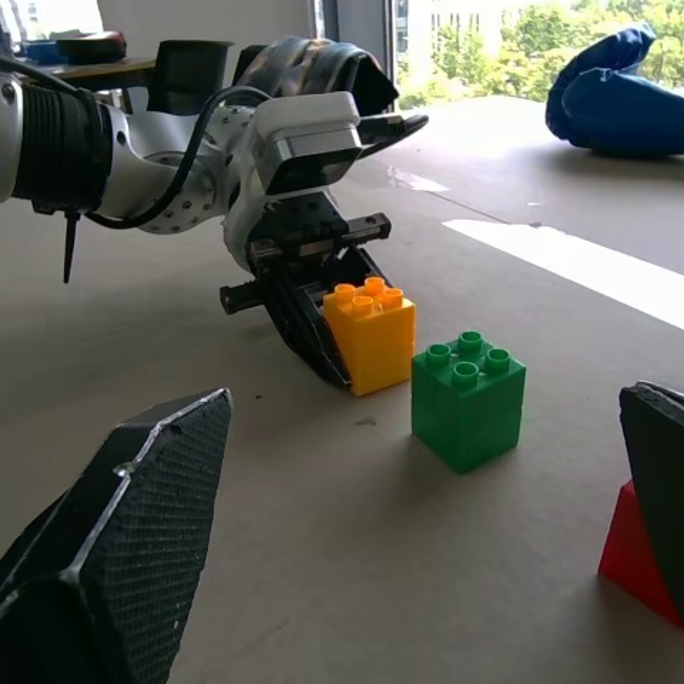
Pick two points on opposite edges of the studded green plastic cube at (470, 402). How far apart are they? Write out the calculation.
Physical size ≈ 4.2 cm
Endpoints: (412, 402), (522, 402)
Apparent size = 522 - 412 = 110 px
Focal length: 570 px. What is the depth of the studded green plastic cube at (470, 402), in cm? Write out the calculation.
Distance from the camera = focal length * physical size / apparent size = 570 * 4.2 / 110 = 21.8 cm
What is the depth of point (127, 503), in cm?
6.5
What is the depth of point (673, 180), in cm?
50.1
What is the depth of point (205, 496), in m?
0.087
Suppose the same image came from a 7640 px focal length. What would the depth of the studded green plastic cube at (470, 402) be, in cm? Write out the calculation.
Distance from the camera = focal length * physical size / apparent size = 7640 * 4.2 / 110 = 291.7 cm
